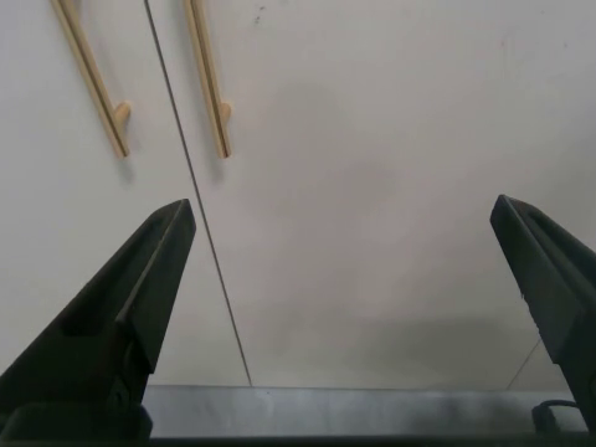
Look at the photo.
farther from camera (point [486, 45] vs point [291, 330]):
Point [291, 330].
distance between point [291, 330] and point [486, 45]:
392 mm.
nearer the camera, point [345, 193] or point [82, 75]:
Point [82, 75].
